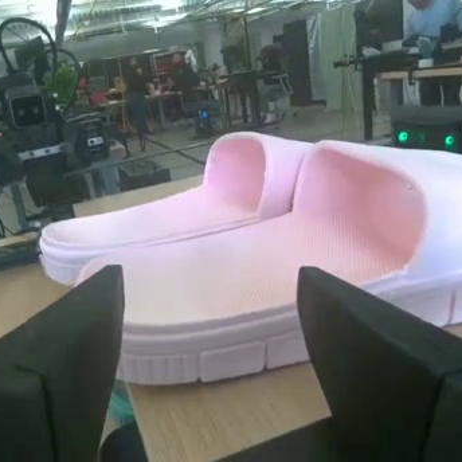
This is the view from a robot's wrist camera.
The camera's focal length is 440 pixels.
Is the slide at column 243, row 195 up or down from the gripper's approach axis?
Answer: Down.
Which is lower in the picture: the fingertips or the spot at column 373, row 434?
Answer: The spot at column 373, row 434.
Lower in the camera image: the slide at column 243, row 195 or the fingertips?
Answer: The fingertips.
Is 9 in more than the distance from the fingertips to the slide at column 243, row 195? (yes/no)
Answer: Yes.
